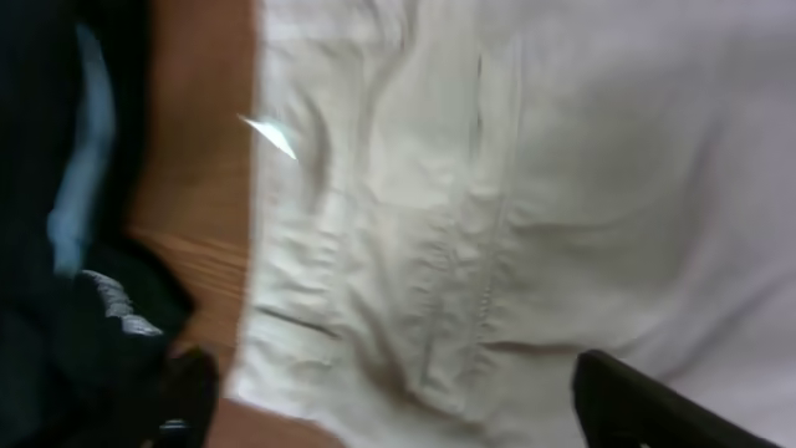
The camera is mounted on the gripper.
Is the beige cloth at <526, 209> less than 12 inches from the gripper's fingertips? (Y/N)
Y

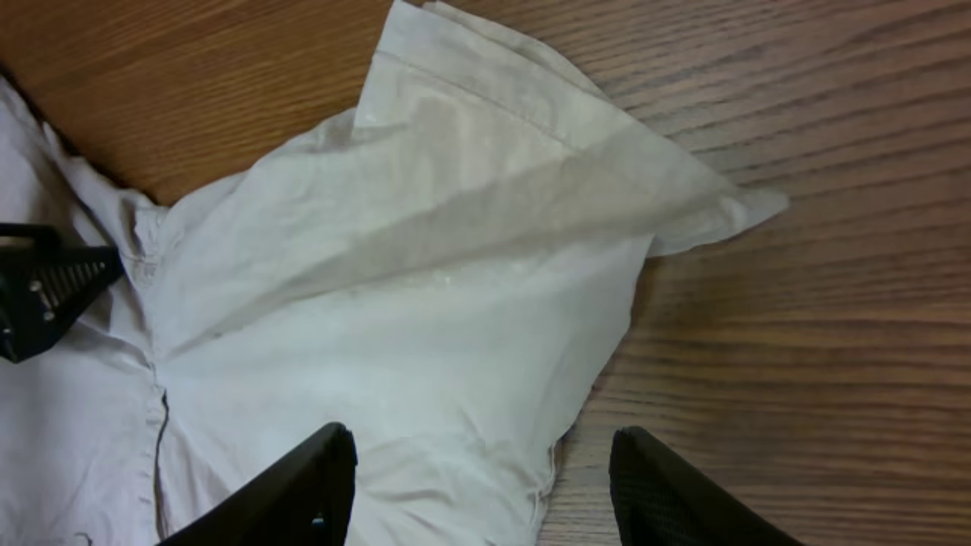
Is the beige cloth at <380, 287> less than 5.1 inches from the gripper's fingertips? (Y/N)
N

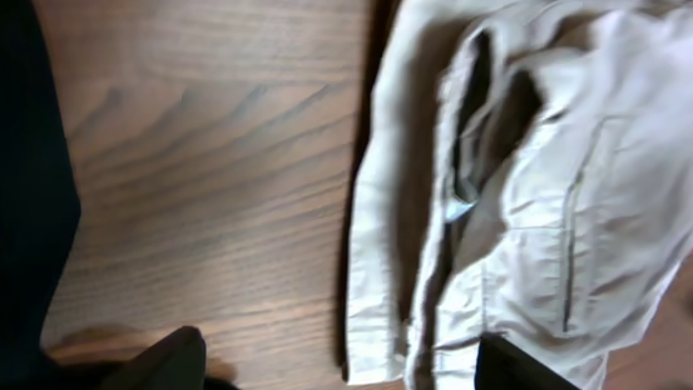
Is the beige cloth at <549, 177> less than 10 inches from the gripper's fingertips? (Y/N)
Y

